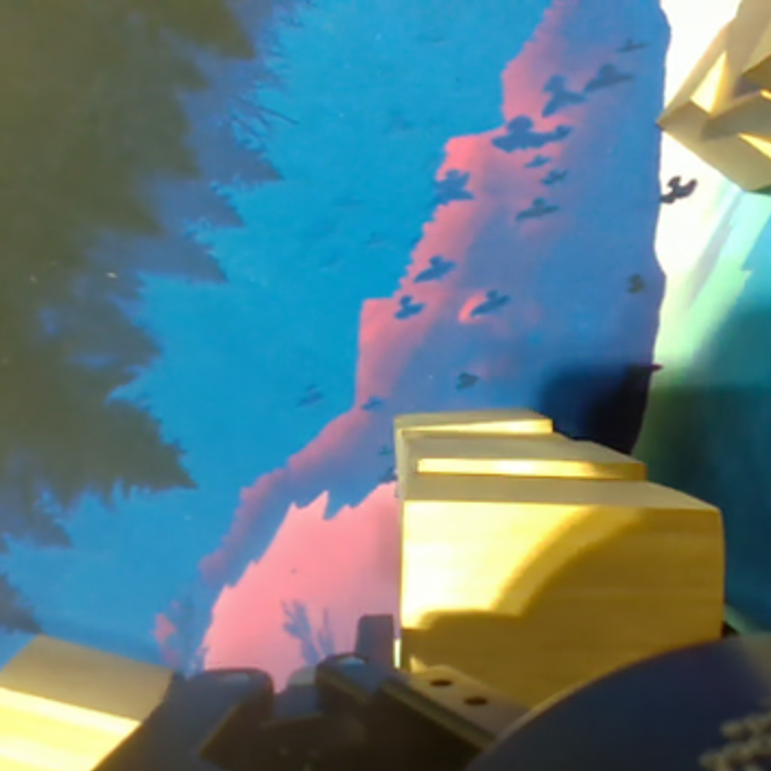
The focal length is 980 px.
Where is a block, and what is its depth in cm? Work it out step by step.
Location: (562, 575)
Opposite edges: (402, 586), (721, 595)
Size in the image = √((721 − 402)² + (595 − 586)²) = 319 px
Real size ≈ 5.9 cm
Depth = focal length × real size ÷ size in the image = 980 × 5.9 ÷ 319 = 18.1 cm
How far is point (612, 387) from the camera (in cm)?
42.5
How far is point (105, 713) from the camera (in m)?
0.371
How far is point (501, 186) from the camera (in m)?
0.417
